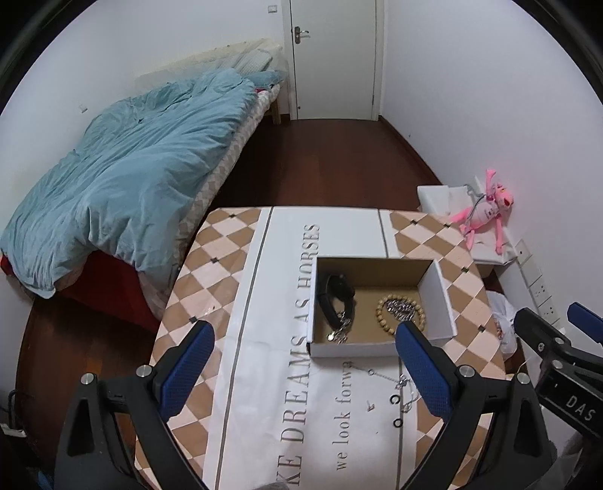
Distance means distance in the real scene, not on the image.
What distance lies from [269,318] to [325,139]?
1797 millimetres

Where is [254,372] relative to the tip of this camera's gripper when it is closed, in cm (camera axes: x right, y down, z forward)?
(-6.4, 12.0, 14.4)

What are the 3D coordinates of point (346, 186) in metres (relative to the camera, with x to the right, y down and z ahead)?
(0.253, -0.408, 1.291)

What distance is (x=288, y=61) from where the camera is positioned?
159.6cm

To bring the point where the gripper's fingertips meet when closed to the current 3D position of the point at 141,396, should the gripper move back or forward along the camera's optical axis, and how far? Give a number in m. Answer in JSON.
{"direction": "back", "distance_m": 0.080}

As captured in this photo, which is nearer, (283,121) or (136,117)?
(136,117)

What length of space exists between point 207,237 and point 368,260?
12.41 inches

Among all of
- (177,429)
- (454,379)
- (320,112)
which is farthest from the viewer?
(320,112)

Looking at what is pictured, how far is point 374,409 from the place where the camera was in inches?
9.29

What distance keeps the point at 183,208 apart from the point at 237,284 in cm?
22.3

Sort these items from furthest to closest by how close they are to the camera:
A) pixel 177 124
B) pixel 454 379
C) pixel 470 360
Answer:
pixel 177 124 > pixel 470 360 > pixel 454 379

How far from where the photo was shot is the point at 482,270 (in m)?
0.711

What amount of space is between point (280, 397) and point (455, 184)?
1.293 m

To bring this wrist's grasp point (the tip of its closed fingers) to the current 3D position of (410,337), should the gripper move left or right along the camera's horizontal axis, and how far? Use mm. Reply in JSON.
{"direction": "right", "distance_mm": 50}

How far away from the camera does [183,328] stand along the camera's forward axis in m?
0.315

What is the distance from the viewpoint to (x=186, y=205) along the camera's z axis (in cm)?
45.8

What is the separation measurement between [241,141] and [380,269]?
779 millimetres

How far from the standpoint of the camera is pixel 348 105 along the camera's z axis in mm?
1971

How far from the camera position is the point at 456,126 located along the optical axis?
0.886 meters

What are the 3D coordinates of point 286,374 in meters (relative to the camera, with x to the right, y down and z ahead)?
(-0.021, 0.154, 0.274)

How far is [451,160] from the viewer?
1017 millimetres

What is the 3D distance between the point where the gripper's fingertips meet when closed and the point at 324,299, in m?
0.174

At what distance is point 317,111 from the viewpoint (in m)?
2.052

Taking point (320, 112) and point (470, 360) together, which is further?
point (320, 112)

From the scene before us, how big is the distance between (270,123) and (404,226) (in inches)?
85.06

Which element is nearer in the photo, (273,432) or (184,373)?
(184,373)

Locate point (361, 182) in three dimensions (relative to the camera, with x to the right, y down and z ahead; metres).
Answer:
(0.355, -0.440, 1.308)
